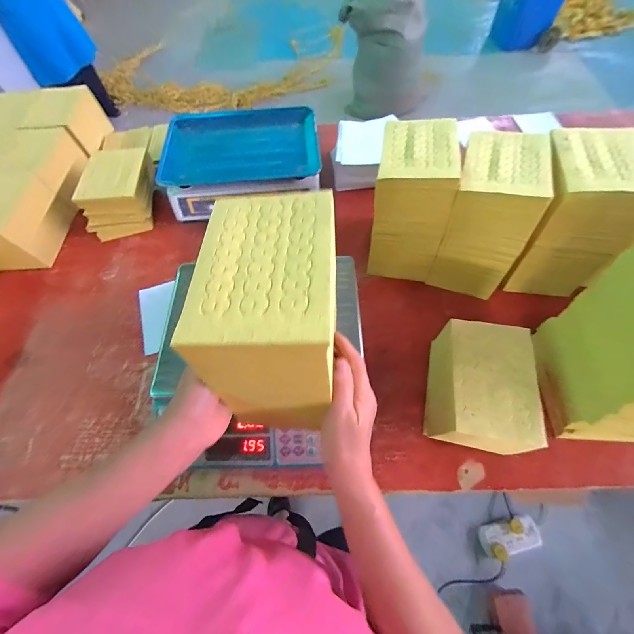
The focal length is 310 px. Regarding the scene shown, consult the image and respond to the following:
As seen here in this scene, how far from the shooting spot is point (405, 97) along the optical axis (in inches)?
81.64

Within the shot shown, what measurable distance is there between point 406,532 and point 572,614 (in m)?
0.546

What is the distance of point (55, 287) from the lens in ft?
2.086

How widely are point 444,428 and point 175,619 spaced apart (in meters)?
0.340

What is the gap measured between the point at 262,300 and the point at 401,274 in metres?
0.415

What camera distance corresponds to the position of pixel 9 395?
53.6 cm

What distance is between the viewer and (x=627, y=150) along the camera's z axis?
0.458m

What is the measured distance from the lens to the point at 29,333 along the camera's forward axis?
23.25 inches

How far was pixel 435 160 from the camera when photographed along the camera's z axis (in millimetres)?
459

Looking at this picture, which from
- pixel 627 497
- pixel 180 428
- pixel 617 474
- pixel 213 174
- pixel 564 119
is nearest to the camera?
pixel 180 428

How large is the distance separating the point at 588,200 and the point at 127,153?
2.729ft

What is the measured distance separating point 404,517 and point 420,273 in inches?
43.78

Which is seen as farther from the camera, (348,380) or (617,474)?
(617,474)

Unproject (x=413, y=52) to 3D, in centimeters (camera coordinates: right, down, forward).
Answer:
(57.0, -156.2, 183.6)

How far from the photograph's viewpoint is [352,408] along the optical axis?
0.308 metres

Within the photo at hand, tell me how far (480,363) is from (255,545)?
1.135 ft

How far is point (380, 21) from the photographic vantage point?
171.3 cm

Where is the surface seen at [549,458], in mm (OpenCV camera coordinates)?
(333, 203, 444)

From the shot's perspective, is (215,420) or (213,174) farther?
(213,174)

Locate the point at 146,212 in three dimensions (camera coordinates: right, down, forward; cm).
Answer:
(-37.3, -22.9, 67.9)

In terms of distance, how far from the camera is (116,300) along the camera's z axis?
618mm

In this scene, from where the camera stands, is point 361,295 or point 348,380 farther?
point 361,295

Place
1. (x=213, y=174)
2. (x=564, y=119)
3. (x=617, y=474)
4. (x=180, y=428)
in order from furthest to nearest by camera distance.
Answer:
(x=564, y=119)
(x=213, y=174)
(x=617, y=474)
(x=180, y=428)
